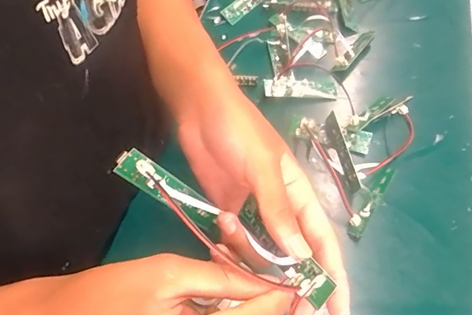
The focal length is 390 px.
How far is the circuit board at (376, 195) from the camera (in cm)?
35.9
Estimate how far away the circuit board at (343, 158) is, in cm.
37.3
